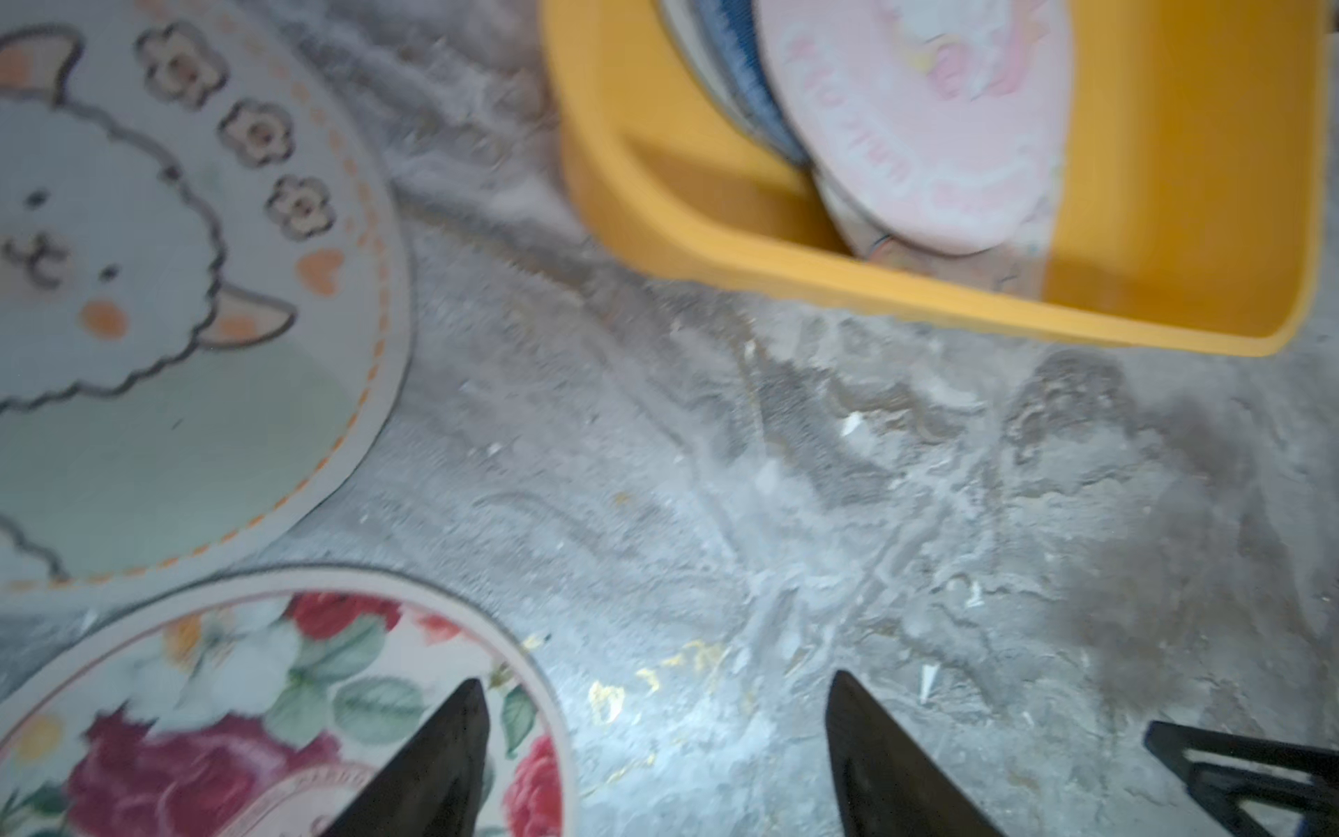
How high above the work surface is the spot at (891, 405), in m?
0.000 meters
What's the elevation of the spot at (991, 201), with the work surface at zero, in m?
0.022 meters
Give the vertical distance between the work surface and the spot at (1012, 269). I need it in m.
0.019 meters
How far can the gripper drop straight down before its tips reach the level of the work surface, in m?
0.089 meters
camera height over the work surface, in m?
0.178 meters
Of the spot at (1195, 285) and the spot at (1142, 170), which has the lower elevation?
The spot at (1142, 170)
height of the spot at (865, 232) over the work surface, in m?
0.026 meters
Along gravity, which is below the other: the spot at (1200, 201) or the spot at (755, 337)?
The spot at (755, 337)
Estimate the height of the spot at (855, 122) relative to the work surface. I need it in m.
0.026 meters
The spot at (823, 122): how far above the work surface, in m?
0.026 meters
